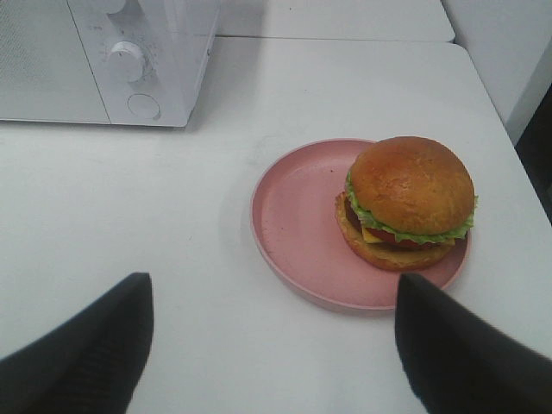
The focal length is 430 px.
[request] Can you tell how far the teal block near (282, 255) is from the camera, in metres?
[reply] I can't see the teal block here.
[request] Which of the spot at pixel (345, 222) and the spot at pixel (471, 80) is the camera farther from?
[reply] the spot at pixel (471, 80)
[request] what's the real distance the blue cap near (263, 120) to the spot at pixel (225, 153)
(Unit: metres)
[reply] This photo doesn't show any blue cap.
[request] Find the distance between the spot at pixel (414, 313) and the camera. (Unit: metres)
[reply] 0.108 m
[request] Where in the image do you see the burger, and how far from the camera (in metres)?
[reply] (413, 199), 0.353 m
[request] Find a pink plate and give the pixel.
[reply] (297, 215)
